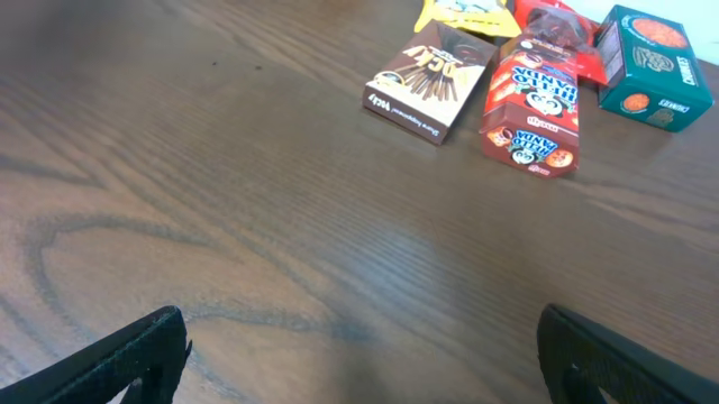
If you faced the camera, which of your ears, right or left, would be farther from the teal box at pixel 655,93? right
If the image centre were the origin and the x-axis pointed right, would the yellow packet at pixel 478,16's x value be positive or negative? positive
